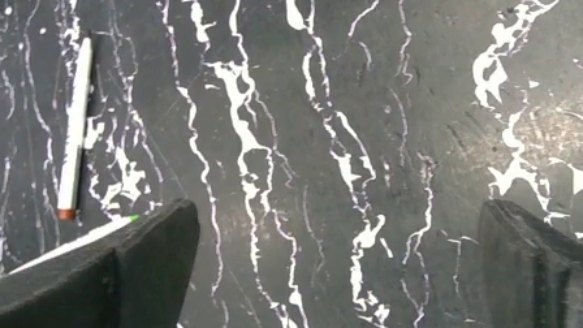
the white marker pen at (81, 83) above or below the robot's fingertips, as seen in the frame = Above
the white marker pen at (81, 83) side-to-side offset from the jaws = Left 191mm
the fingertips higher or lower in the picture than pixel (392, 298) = Higher
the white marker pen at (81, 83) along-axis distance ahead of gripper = 209mm
